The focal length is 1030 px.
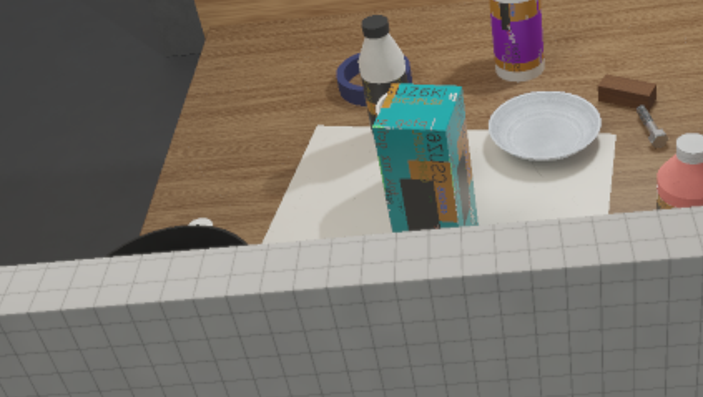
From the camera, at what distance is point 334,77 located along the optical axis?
53.19 inches

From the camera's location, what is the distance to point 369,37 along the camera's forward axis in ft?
3.691

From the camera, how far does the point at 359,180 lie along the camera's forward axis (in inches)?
46.37

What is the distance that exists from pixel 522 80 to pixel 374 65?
0.233 m

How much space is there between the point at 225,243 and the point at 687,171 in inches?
17.48

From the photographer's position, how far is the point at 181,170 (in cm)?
124.9

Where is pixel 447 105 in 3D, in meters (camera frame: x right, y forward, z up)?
(0.088, 0.940, 0.086)

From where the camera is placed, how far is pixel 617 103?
3.953 ft

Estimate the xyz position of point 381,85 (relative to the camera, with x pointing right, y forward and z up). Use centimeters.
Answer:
(3.3, 115.1, 12.7)

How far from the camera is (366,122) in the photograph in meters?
1.263

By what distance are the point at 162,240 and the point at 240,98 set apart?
36.8 cm

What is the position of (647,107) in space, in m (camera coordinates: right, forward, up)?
(0.349, 1.184, 0.107)

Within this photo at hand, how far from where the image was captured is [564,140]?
1.165 m

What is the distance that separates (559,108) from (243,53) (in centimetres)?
46.8

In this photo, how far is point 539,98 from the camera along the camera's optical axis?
1209mm

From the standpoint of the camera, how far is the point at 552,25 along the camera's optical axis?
1.363 m
